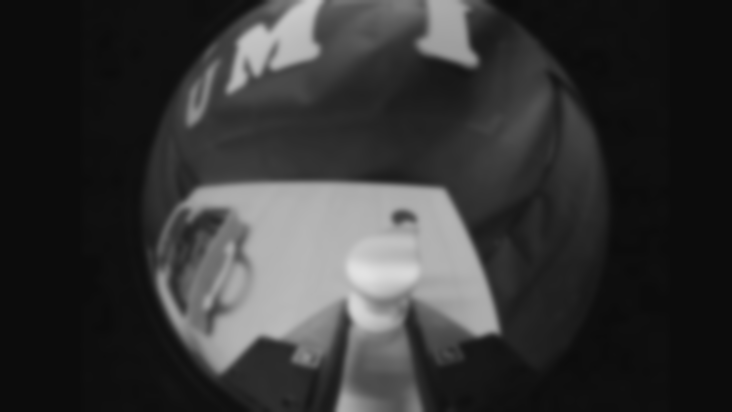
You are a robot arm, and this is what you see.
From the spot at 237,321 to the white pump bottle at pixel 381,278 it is 29.1 cm.
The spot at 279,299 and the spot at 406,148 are 52.4 cm apart.
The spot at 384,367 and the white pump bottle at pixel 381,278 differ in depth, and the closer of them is the white pump bottle at pixel 381,278.
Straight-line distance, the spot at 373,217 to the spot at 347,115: 32.5 cm.
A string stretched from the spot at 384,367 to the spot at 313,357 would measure 19.9 cm.
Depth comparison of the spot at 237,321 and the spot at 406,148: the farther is the spot at 406,148.
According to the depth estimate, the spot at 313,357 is 6.4 cm from the camera.
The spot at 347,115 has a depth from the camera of 49.6 cm.
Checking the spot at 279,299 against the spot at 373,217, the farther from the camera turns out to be the spot at 373,217.
